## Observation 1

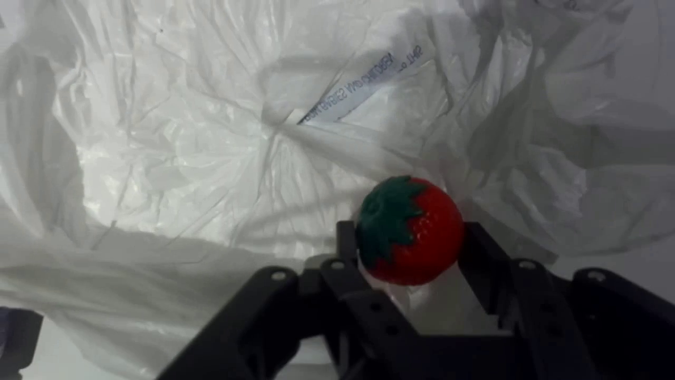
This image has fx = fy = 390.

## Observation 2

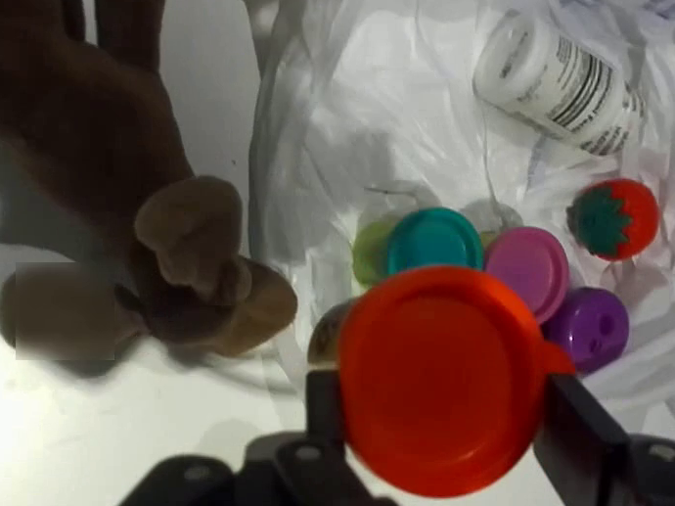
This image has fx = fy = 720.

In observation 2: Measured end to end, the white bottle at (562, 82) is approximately 0.087 meters.
